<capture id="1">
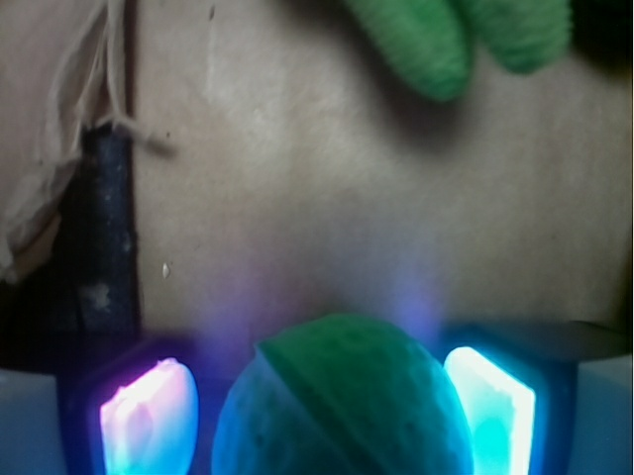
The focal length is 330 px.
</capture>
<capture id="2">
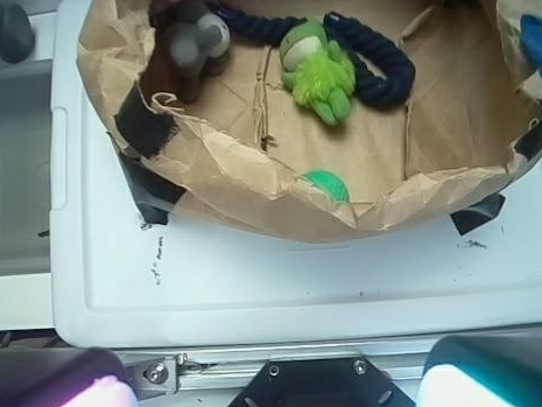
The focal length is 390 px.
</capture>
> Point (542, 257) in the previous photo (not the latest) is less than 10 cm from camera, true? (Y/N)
Y.
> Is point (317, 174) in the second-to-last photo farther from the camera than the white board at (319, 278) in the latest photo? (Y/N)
N.
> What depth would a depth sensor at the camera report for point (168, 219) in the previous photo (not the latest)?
6.1 cm.
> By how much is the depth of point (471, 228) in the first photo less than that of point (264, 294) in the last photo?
21.9 cm.
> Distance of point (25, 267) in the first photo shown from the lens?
6.1 cm.
